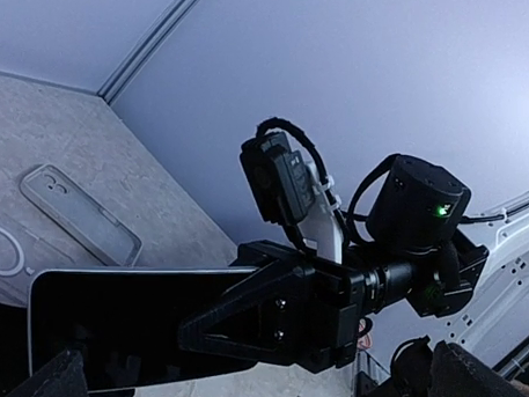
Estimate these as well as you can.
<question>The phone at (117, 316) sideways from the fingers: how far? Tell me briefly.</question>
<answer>It's 7 centimetres to the left.</answer>
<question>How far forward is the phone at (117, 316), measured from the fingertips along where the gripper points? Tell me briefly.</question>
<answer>8 centimetres forward.</answer>
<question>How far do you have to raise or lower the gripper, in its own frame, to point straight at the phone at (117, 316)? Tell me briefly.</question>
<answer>Move the gripper 6 centimetres down.</answer>
